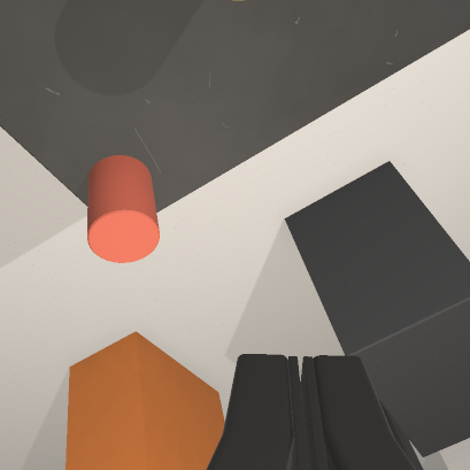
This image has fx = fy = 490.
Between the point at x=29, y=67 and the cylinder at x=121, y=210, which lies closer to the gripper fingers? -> the cylinder at x=121, y=210
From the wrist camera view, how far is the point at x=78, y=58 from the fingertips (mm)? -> 348 mm
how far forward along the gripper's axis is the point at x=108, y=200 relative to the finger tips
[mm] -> 274 mm
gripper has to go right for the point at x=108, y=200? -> no
